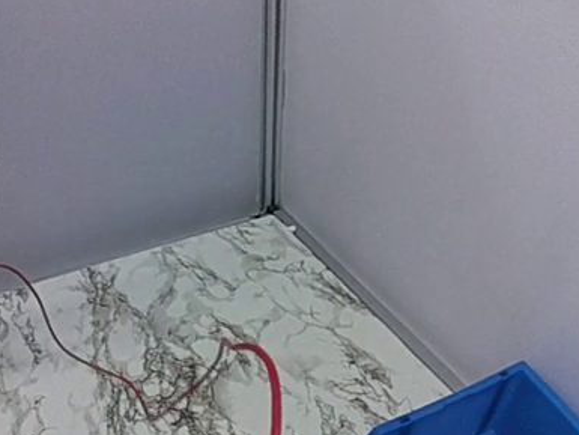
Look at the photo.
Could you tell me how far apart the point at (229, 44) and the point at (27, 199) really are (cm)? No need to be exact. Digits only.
42
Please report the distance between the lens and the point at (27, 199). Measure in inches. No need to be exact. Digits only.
31
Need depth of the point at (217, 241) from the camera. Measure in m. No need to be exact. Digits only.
0.89
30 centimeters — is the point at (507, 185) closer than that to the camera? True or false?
false
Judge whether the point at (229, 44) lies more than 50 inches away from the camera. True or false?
false
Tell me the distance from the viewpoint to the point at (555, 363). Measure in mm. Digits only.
503
